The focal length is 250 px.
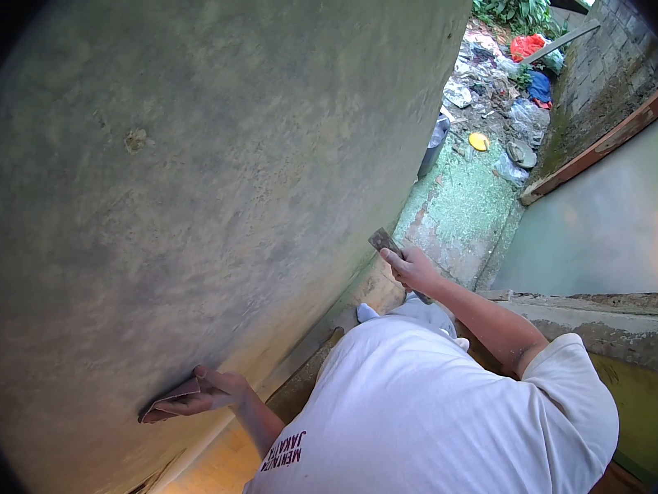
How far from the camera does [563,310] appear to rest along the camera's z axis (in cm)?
47.3

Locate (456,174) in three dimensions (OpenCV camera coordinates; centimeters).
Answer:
(82.3, -47.9, 144.7)

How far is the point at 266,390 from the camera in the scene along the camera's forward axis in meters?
1.456

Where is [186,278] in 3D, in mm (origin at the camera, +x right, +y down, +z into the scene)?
(-91, 19, 143)

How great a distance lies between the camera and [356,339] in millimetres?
390

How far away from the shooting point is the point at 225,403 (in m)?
0.270

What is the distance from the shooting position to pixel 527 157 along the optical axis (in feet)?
4.181

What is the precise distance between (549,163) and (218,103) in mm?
1683

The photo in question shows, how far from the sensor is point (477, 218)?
4.517 feet

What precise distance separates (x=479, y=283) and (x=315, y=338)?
1051mm

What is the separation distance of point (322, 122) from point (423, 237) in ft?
4.521

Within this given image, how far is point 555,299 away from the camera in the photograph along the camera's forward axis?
1.789ft

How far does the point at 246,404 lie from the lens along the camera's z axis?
11.93 inches

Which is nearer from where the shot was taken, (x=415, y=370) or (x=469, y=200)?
(x=415, y=370)

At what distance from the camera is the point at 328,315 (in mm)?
1414

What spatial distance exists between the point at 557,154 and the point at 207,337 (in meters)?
1.691

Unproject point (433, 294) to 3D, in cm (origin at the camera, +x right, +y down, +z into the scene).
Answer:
(18.5, 8.3, 41.5)

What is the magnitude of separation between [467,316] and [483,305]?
0.033 metres

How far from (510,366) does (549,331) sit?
38.7cm
